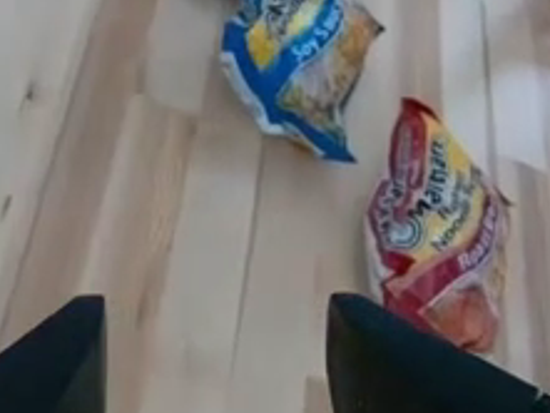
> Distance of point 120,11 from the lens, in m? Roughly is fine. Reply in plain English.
Point 120,11 lies at roughly 0.52 meters from the camera.
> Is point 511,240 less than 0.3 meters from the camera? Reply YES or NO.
NO
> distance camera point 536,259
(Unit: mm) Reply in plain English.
From the viewpoint of this photo, point 536,259 is 578 millimeters away.
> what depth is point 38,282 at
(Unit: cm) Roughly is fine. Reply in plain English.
Point 38,282 sits 40 centimeters from the camera.
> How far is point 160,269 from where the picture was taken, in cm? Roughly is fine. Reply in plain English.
From the lens, point 160,269 is about 44 centimeters away.
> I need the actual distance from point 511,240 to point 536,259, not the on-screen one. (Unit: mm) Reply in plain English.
The actual distance between point 511,240 and point 536,259 is close to 21 millimeters.
